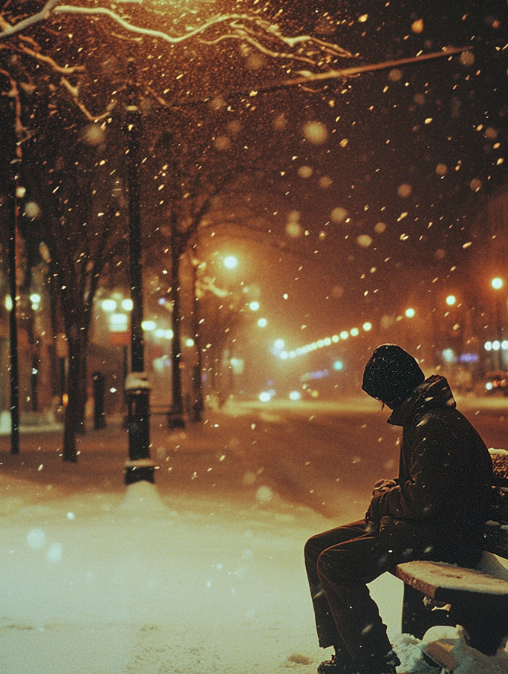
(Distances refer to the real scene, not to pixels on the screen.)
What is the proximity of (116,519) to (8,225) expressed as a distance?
12.7 metres

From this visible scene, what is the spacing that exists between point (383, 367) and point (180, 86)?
10.7m

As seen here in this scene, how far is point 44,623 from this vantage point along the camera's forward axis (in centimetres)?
604

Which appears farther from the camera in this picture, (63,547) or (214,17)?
(214,17)

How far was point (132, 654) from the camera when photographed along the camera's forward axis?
5.31m

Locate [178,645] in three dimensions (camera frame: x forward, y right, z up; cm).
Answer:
(549, -44, -181)

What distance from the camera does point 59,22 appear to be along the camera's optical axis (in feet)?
45.1

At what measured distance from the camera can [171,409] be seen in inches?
1299

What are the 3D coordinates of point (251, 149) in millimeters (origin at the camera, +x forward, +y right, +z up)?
(20616, -58, 4181)

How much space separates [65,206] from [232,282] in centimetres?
3234

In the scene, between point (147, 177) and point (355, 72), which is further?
point (147, 177)

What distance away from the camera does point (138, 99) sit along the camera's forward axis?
1187cm

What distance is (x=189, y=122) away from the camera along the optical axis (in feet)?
60.7

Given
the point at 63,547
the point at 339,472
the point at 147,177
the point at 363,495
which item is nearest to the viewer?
the point at 63,547

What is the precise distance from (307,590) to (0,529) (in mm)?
4188

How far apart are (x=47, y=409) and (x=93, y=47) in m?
45.1

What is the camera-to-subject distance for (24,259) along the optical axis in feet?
138

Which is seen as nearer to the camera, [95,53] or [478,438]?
[478,438]

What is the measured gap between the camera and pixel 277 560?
822 cm

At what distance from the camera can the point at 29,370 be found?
190 feet

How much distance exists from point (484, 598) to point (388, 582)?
3.66 meters

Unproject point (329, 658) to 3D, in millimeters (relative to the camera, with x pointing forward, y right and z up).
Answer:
(5215, 421, -1791)

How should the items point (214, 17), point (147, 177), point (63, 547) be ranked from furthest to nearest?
point (147, 177) → point (214, 17) → point (63, 547)
